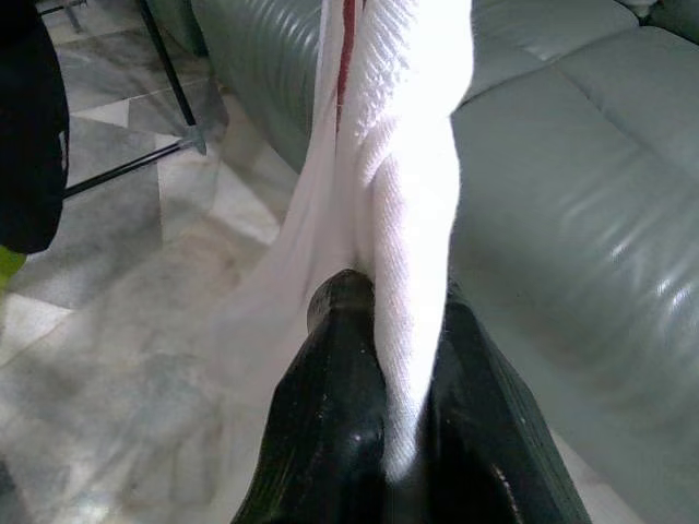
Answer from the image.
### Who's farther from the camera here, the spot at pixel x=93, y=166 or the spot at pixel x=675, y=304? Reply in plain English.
That would be the spot at pixel x=93, y=166.

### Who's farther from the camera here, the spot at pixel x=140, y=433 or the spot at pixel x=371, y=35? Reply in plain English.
That would be the spot at pixel x=140, y=433.

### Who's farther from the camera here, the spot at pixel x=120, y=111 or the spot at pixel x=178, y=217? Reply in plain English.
That would be the spot at pixel x=120, y=111.

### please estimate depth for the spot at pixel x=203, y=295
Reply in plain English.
I'd say 0.822 meters.

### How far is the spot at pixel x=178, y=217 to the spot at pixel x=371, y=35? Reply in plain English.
It comes to 0.921 meters.

